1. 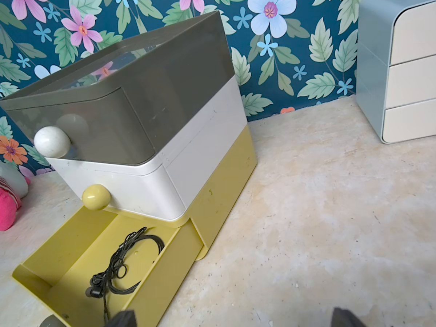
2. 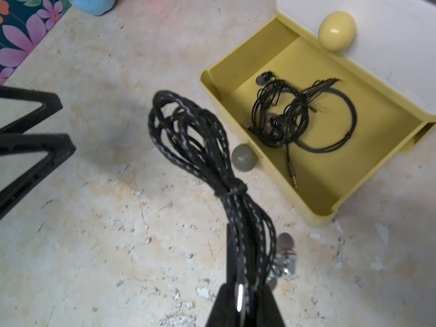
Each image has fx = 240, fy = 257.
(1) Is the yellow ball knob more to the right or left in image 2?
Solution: right
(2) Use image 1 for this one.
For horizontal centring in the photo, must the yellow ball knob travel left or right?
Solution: right
